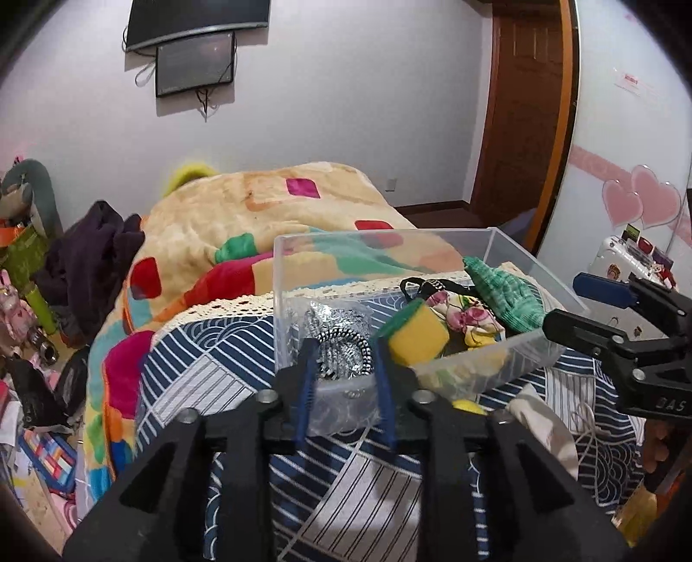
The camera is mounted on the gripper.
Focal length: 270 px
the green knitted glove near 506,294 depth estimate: 0.199m
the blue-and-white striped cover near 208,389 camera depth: 0.177m
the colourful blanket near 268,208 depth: 0.585m
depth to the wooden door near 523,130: 1.425m
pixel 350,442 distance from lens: 0.158m
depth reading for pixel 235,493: 0.042m
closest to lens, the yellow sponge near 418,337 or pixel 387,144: the yellow sponge near 418,337
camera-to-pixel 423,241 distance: 0.273m
